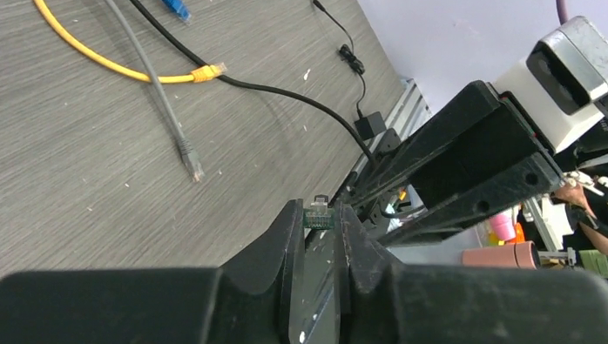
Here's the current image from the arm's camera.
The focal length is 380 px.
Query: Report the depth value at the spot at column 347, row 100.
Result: 61.1cm.
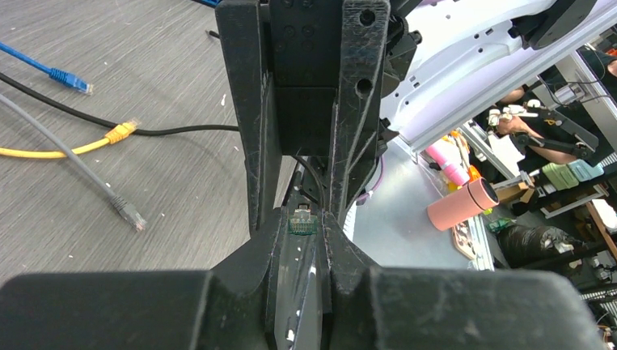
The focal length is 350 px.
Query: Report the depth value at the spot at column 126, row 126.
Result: 39.0cm.
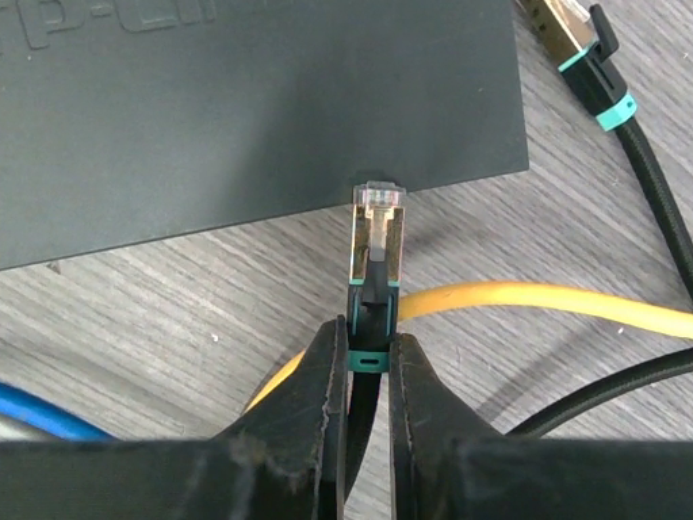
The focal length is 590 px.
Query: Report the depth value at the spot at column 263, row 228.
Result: 16.4cm.
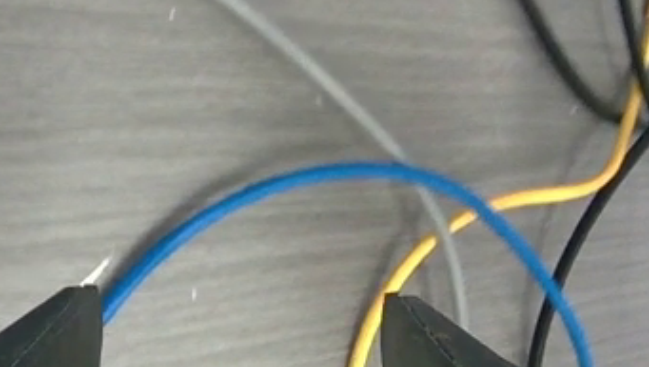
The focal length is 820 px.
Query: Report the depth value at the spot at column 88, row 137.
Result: 26.5cm.
